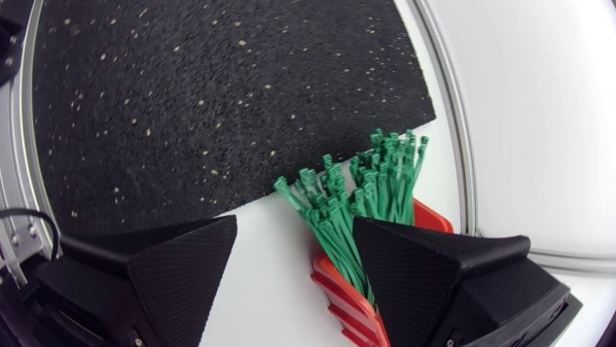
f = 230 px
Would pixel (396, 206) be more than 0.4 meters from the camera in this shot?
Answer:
nope
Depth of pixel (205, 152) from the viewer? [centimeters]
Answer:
21.1 centimeters
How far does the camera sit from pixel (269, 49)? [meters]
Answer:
0.236 meters
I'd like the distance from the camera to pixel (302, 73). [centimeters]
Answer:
25.8 centimeters
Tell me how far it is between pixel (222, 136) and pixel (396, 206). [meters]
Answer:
0.190 meters
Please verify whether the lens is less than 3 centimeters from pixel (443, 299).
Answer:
nope
